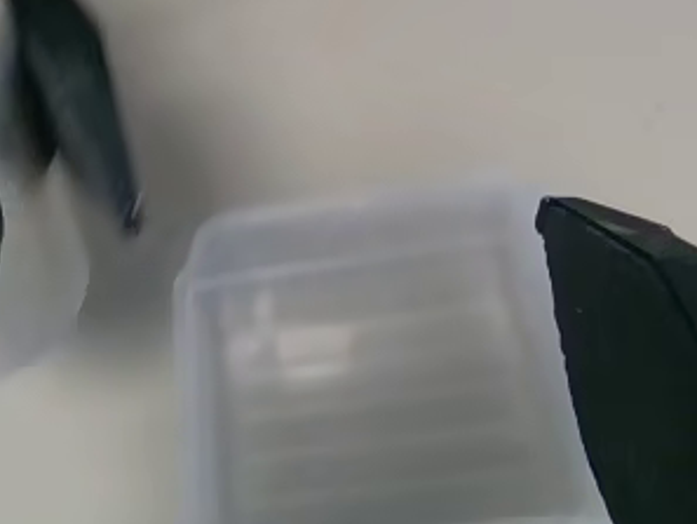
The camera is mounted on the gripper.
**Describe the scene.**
A translucent plastic container with a ridged bottom sits on a plain pale surface. Dark, angular gripper fingers come in from the left and right edges, and a blurry whitish translucent object is partly visible at the left. The image is somewhat blurred.

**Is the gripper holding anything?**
Nothing is clearly gripped.

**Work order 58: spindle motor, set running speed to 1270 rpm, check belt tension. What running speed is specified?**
1270 rpm

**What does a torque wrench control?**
How tightly a fastener is turned.

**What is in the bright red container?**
The container is translucent and colourless, not red; it looks empty.

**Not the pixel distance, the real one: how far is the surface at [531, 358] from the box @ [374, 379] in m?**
0.044 metres

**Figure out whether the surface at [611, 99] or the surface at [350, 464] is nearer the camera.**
the surface at [350, 464]

